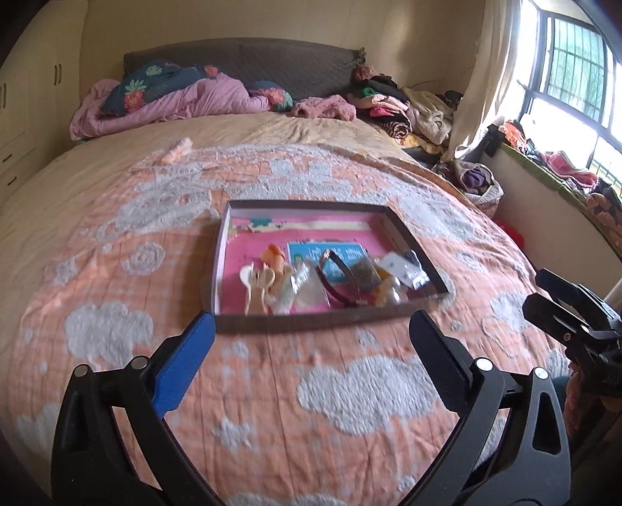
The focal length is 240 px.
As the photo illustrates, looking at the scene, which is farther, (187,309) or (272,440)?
(187,309)

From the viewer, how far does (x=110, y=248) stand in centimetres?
27.8

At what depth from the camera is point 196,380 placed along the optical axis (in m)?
0.19

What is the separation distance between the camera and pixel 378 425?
0.612 ft

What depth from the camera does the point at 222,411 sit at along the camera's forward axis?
17.7 centimetres

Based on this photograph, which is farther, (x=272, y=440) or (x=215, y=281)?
(x=215, y=281)

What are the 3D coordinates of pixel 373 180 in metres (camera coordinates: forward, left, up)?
(0.644, -0.177, 0.190)

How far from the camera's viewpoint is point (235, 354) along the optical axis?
0.738 ft

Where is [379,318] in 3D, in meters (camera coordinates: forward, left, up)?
(0.278, -0.085, -0.087)

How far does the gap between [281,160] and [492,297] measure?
0.62m

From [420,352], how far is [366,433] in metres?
0.16

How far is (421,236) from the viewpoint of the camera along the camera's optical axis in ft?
1.47

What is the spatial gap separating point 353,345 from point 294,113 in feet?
4.52

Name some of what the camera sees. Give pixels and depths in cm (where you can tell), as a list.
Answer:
- orange clip [274, 255]: 32.4 cm
- shallow dark-walled box [303, 324]: 25.0 cm
- brown bangle [344, 280]

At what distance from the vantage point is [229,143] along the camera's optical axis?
0.76 m

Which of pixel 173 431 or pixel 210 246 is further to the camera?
pixel 210 246

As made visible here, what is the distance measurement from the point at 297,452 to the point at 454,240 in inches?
19.45

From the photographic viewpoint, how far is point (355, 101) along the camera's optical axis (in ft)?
5.37
